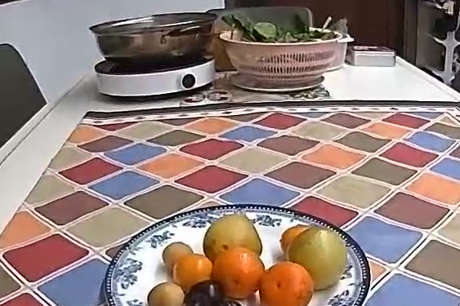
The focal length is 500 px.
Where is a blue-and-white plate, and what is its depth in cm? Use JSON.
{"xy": [138, 263], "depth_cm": 44.4}
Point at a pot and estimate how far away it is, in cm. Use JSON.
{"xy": [152, 39], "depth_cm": 90.9}
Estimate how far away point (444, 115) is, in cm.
81.6
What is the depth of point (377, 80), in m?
1.052
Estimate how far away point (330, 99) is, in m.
0.907
